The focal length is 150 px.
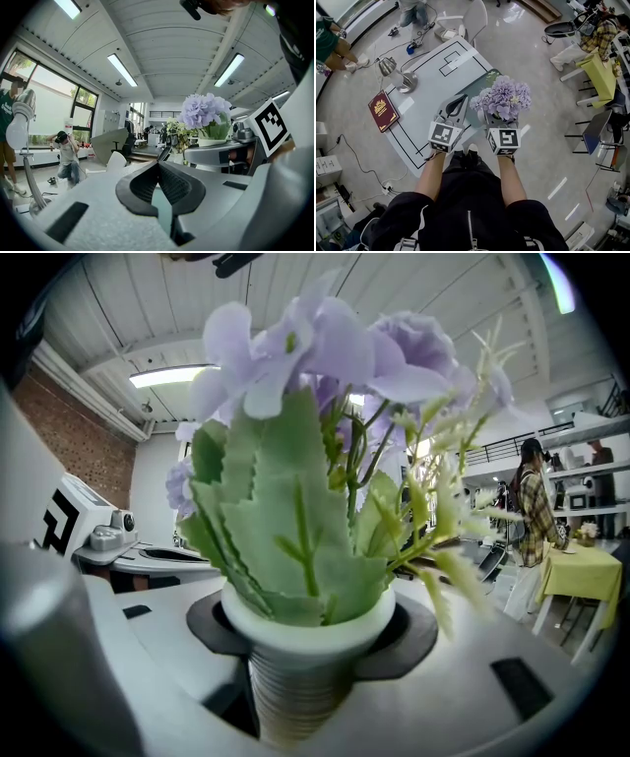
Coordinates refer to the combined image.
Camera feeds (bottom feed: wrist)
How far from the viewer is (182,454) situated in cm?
234.4

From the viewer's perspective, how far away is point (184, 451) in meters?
2.399
